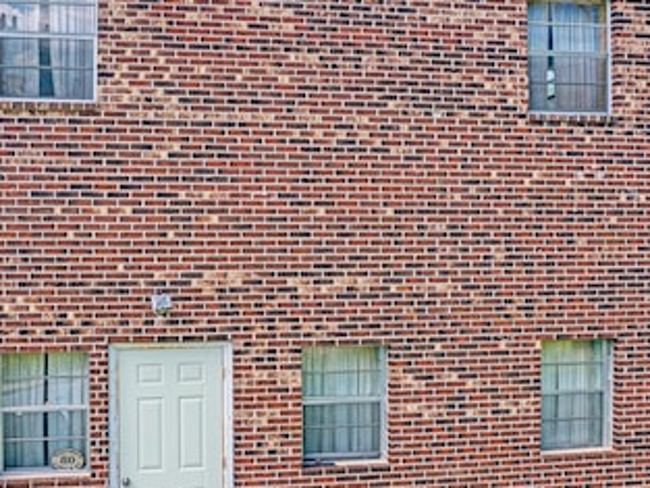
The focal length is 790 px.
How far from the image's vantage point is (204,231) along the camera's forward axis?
22.8 feet

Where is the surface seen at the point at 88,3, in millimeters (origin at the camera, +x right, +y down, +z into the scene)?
(-2088, -2125, 6724)

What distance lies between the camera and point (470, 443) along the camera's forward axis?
7.64 metres

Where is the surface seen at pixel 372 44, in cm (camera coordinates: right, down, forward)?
(43, -184, 731)

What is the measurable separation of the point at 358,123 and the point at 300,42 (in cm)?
91

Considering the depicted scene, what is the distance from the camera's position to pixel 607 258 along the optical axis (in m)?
7.93

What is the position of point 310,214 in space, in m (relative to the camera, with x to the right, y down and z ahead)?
(-0.14, -0.27, 7.21)

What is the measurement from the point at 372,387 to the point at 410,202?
1754 millimetres

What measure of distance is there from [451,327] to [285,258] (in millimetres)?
1709

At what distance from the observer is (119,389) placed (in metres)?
6.85

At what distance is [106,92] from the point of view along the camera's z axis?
6688 millimetres

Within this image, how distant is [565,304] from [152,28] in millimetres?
4640

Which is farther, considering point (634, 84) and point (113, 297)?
point (634, 84)

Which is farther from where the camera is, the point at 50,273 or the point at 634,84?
the point at 634,84

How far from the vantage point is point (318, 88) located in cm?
719

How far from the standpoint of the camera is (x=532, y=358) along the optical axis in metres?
7.81

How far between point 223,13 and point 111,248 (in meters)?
2.31

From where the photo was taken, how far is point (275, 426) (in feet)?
23.4

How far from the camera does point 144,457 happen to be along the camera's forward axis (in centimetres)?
693

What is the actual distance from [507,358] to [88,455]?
396 centimetres
